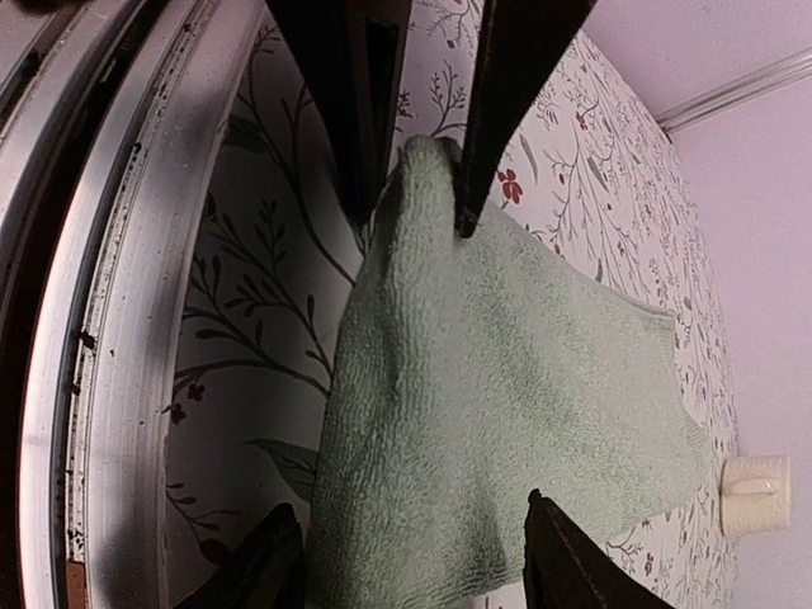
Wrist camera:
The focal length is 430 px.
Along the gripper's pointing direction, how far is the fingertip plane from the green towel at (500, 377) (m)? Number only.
0.053

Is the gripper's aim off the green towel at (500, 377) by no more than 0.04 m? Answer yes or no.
yes

